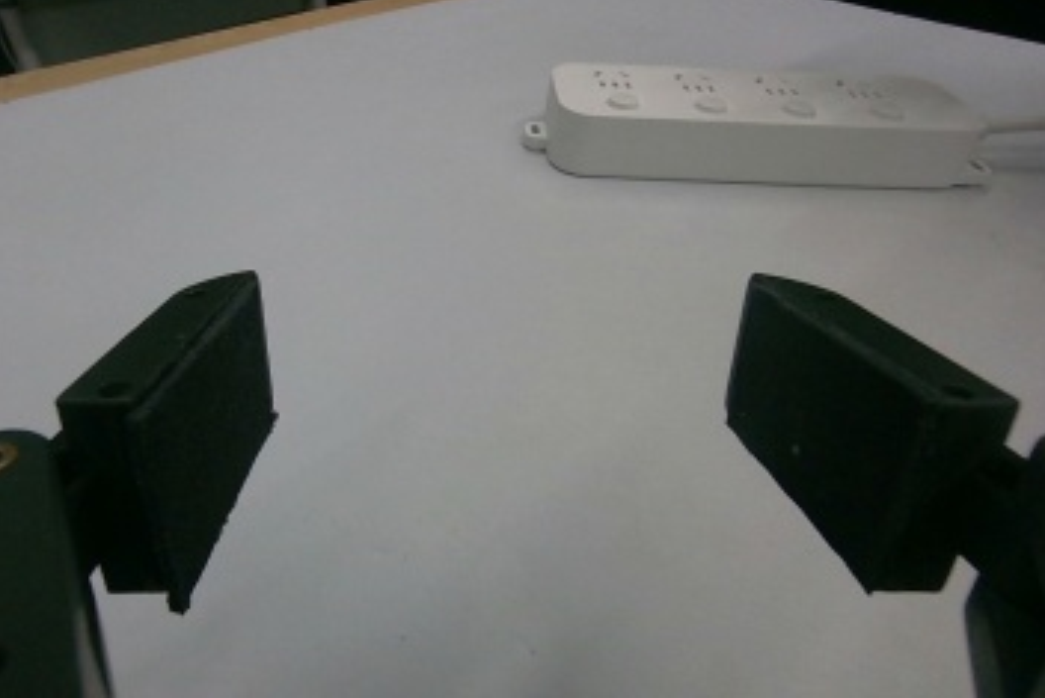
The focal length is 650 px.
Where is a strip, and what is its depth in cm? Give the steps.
Position in the image: (764, 120)
Edges: (545, 118), (984, 136)
Size in pixels = √((984 − 545)² + (136 − 118)²) = 439 px
Actual size ≈ 20.6 cm
Depth = focal length × actual size ÷ size in pixels = 650 × 20.6 ÷ 439 = 30.5 cm
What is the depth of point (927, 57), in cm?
48.1
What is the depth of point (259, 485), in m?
0.184
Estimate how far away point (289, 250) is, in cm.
27.4
